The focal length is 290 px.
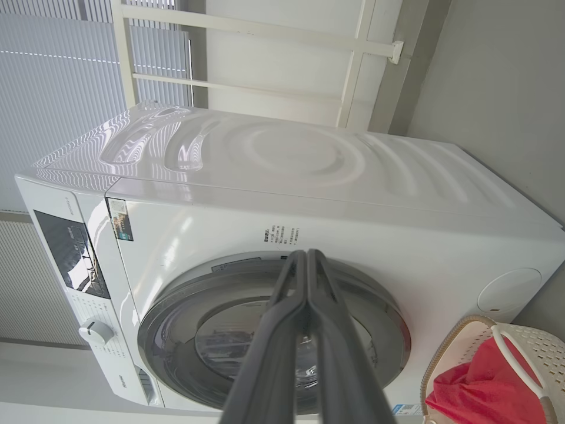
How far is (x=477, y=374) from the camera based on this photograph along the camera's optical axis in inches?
17.77

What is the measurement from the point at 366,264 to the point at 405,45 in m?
1.01

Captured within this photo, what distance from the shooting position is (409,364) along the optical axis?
57.6cm

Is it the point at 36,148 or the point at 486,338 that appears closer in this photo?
the point at 486,338

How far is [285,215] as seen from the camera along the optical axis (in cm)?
40.6

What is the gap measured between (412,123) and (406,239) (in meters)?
0.87

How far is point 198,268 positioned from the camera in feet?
1.49

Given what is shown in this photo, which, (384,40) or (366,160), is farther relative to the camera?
(384,40)

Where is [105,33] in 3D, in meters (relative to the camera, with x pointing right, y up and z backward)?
(-0.731, 0.733, -1.253)

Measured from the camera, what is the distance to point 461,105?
32.76 inches

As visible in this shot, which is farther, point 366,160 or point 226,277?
point 366,160

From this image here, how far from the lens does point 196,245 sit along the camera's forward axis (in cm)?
43.8

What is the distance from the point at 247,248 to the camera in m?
0.44

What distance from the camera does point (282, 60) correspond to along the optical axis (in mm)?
1265

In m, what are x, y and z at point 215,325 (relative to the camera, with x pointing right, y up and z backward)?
(-0.124, -0.208, -0.518)

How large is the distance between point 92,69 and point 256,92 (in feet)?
2.30

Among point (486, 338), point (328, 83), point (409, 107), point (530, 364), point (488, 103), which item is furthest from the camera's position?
point (328, 83)

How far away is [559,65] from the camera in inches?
20.70

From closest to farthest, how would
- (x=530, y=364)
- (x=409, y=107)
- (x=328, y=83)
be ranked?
(x=530, y=364) < (x=409, y=107) < (x=328, y=83)

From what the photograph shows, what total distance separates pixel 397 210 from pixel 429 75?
85.1 centimetres

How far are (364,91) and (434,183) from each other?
0.91 metres

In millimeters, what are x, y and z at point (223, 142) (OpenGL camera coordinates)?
(-124, 144, -625)

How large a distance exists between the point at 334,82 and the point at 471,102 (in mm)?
640
